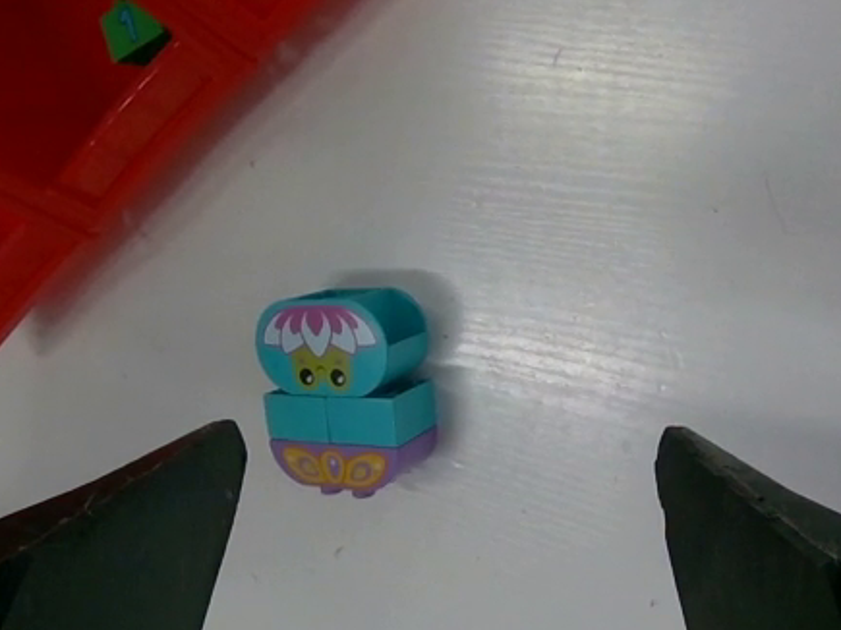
- In a left-right flipped copy of this picture, which side would the green lego seen at (138, 37) be on relative to the teal brick seen at (383, 420), left or right?
= right
- In a 1x2 grid whose cells are indexed by decreasing x, which cell contains the green lego seen at (138, 37), column 0 or column 1?
= column 1
- Suppose the wrist-camera picture is spun 180 degrees. Of the green lego seen at (138, 37) or the teal brick seen at (383, 420), which ends up closer to the image's top?
= the teal brick
